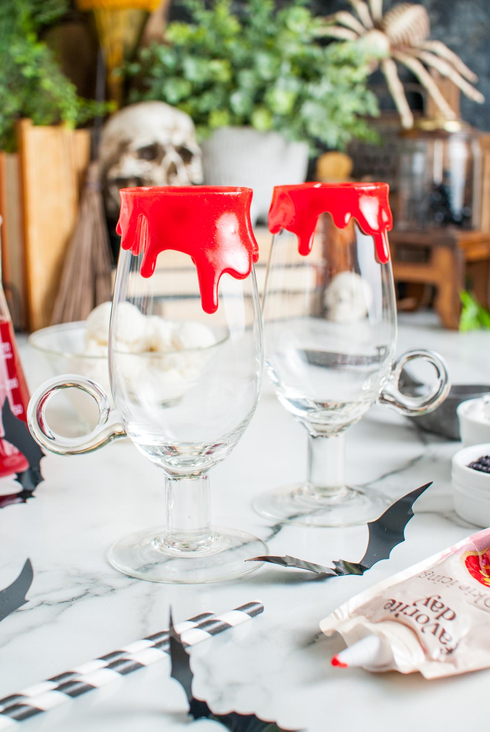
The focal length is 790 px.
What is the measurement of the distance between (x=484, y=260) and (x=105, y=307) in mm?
893

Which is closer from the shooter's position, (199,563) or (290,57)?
(199,563)

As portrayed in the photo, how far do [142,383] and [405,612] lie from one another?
0.18 m

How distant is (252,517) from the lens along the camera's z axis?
1.80 ft

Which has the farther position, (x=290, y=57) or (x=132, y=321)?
(x=290, y=57)

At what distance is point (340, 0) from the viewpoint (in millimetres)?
1488

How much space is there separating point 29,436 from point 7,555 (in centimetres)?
12

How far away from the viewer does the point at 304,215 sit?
1.65 feet

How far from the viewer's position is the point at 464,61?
1.46 metres

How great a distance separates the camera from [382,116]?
1.50 meters

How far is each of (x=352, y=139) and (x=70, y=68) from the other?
0.54 m

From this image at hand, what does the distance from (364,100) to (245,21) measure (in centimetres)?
27

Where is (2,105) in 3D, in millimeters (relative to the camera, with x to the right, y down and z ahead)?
(-383, -413, 1257)

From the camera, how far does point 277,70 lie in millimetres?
1304

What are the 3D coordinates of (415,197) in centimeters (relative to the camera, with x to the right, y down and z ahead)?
(29, -29, 135)

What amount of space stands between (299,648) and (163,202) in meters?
0.23

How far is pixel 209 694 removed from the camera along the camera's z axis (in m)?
0.35

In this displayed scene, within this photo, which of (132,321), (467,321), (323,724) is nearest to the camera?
(323,724)

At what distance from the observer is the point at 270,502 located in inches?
22.5

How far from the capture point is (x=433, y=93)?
1.41m

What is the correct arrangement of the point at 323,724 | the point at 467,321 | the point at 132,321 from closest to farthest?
the point at 323,724
the point at 132,321
the point at 467,321

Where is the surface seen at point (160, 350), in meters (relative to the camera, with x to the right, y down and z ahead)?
(-0.05, -0.01, 0.46)

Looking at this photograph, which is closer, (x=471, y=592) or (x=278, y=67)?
(x=471, y=592)
